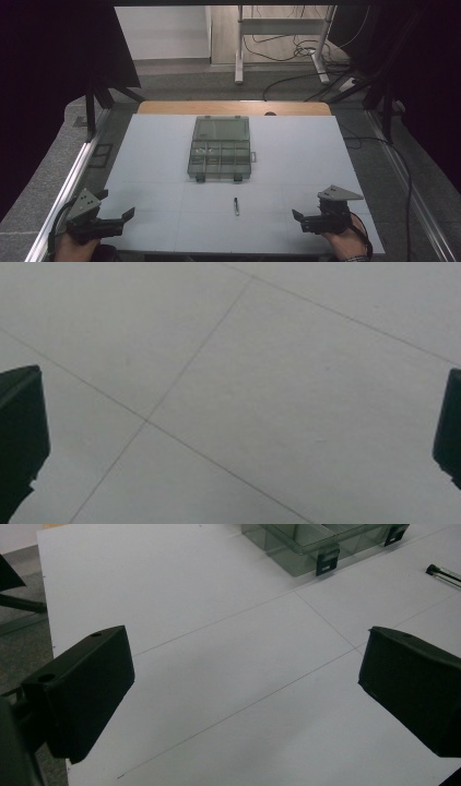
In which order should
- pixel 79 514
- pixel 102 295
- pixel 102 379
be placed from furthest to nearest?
pixel 102 295 → pixel 102 379 → pixel 79 514

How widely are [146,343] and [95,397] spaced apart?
0.035 metres

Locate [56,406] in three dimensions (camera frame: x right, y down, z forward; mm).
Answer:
(-78, 6, 173)

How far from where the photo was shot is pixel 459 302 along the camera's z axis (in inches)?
7.78

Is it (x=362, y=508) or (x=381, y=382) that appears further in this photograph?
(x=381, y=382)

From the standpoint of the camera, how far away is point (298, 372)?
0.181 meters

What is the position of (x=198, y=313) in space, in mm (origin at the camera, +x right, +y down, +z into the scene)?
(-16, -40, 195)

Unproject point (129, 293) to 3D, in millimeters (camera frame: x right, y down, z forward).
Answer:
(-53, -52, 200)

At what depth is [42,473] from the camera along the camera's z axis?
160 mm

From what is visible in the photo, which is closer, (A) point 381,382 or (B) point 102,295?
(A) point 381,382

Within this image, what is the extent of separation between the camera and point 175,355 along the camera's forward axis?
184mm

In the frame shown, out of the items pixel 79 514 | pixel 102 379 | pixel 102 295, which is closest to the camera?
pixel 79 514

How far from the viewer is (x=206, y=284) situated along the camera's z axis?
20.3 centimetres

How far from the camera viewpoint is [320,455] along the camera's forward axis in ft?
0.541

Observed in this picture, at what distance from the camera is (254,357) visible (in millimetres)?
184

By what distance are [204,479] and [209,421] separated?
0.081 feet

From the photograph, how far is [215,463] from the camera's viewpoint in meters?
0.163

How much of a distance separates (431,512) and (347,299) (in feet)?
0.333

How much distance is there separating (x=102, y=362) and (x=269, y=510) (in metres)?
0.099

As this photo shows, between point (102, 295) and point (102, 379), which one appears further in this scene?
point (102, 295)

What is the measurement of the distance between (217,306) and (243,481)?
8.7 centimetres

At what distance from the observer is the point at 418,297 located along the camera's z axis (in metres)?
0.199

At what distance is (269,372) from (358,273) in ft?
0.249
